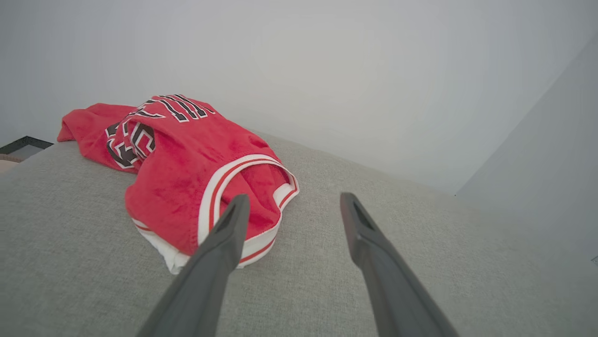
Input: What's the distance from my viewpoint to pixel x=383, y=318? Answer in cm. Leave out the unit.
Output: 6.2
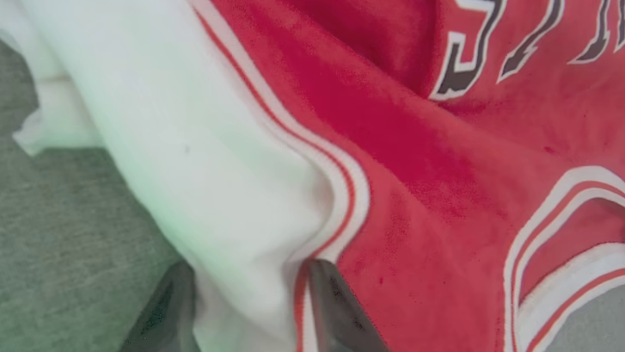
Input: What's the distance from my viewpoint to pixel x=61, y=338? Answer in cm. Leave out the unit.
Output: 8.1
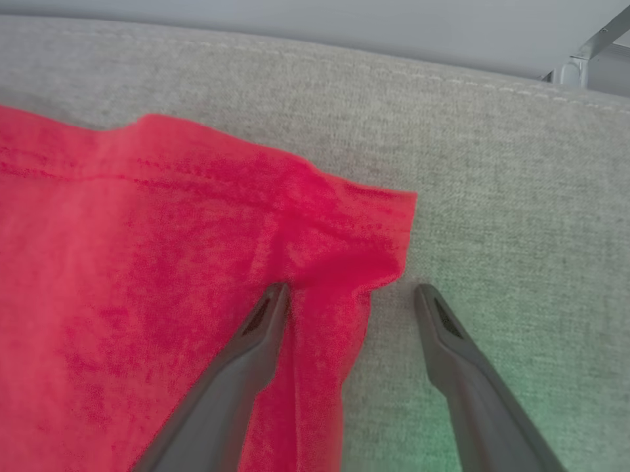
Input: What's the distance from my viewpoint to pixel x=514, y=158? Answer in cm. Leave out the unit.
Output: 12.3
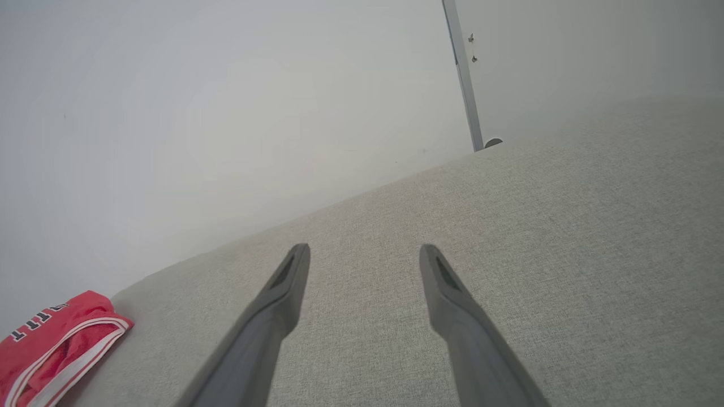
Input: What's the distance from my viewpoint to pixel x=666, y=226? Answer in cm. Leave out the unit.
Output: 19.4
